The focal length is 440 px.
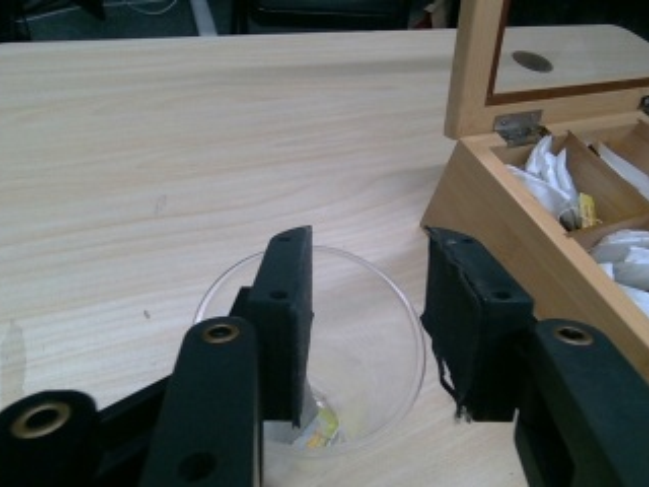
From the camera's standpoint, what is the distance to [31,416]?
0.057 metres

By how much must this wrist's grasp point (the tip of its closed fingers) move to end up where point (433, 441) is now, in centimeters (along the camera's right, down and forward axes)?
(4.0, 8.8, 9.8)

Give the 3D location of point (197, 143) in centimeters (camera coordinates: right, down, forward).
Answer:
(-9.5, -7.5, 33.2)

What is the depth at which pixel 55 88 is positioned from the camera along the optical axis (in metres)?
0.351

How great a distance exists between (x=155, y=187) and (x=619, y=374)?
0.943 ft

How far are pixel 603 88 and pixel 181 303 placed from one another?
30.2 cm

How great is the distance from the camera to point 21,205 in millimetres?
271

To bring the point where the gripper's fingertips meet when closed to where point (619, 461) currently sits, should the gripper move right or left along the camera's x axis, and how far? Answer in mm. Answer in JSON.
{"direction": "right", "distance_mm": 20}

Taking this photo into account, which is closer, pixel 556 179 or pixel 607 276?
pixel 607 276

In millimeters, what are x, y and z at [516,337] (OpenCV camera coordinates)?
(34, 17, 76)

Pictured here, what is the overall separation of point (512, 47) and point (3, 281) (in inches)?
12.22

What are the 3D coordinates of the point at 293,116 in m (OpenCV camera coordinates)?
(-0.026, -0.106, 0.370)

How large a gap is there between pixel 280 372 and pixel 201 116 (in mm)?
316

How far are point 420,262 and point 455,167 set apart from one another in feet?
0.211

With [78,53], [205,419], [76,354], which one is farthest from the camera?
[78,53]

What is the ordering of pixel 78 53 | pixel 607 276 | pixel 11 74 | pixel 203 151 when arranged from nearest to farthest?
pixel 607 276 → pixel 203 151 → pixel 11 74 → pixel 78 53

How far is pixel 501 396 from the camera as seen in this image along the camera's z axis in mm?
80

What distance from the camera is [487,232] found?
0.804ft

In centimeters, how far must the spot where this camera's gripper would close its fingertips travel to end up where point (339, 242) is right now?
17.3

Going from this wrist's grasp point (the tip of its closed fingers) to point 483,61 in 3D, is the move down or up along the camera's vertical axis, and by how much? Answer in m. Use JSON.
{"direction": "up", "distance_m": 0.107}

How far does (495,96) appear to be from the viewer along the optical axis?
0.252 metres

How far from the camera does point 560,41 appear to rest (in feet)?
0.865

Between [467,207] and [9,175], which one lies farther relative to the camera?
[9,175]

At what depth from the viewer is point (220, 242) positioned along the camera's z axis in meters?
0.273

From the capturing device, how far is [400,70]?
1.472 feet

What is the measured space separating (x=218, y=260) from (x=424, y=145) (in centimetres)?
20.4

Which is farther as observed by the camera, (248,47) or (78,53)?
(248,47)
